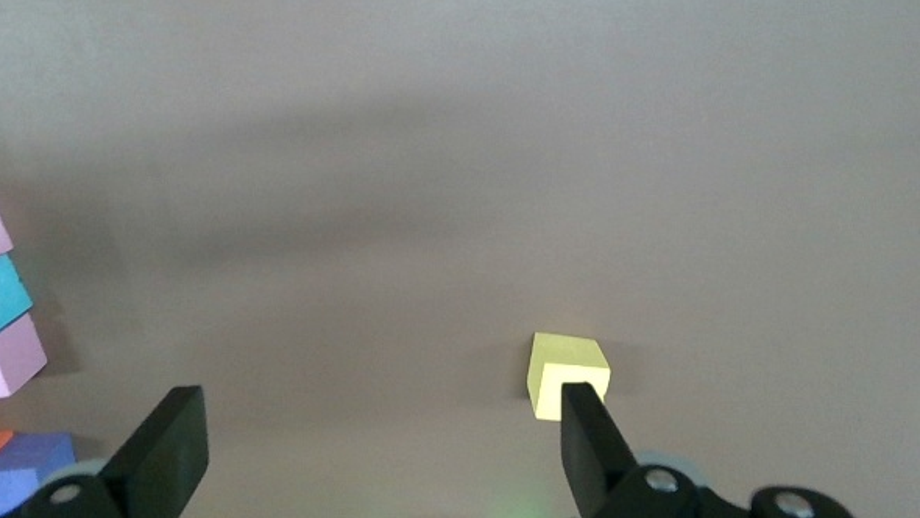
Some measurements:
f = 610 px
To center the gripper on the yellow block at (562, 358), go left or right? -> right
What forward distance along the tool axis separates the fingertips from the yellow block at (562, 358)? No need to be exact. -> ~39 centimeters
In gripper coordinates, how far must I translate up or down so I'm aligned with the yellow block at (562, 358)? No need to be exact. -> 16 centimeters down
